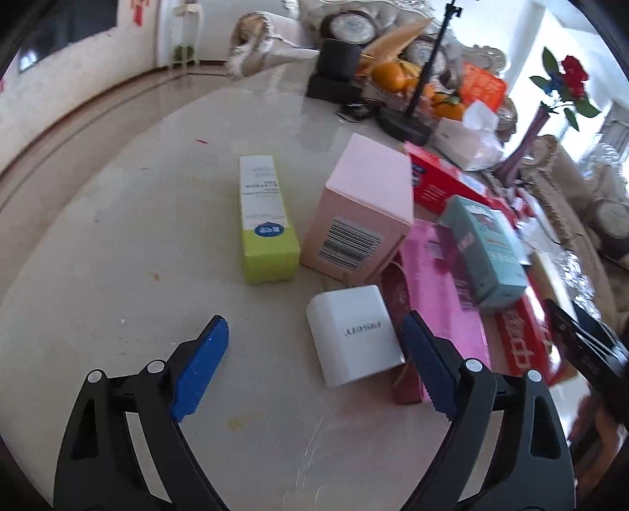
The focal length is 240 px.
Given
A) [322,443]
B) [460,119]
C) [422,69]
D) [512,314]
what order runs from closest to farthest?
[322,443]
[512,314]
[422,69]
[460,119]

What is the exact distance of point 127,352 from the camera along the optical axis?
0.304 ft

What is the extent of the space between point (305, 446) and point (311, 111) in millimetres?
384

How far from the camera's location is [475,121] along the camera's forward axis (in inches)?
11.64

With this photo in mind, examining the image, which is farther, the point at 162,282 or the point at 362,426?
the point at 162,282

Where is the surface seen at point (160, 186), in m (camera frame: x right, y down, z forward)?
(-0.129, -0.058, 0.166)

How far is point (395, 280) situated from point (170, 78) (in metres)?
3.273

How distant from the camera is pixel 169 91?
5.319 feet

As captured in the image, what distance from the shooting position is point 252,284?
0.134m

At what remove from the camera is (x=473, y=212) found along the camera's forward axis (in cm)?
15.5

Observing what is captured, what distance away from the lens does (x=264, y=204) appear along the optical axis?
0.135 metres

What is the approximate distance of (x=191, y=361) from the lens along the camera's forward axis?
73 millimetres

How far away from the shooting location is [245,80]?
37.8 centimetres

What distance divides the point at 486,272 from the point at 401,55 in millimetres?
1672

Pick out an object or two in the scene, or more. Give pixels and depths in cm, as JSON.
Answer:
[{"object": "marble table", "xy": [117, 244], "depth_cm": 12.7}, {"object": "small white box", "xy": [354, 334], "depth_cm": 10.5}, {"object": "magenta box", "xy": [444, 303], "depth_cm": 12.3}, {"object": "green-white box", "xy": [265, 220], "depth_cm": 12.8}, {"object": "pink box", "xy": [362, 208], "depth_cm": 10.3}, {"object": "teal box", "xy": [487, 248], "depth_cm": 13.3}]

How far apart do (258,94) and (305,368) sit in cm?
39.8

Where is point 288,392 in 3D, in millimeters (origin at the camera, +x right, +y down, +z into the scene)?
(-13, 67, 105)

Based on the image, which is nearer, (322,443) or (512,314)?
(322,443)
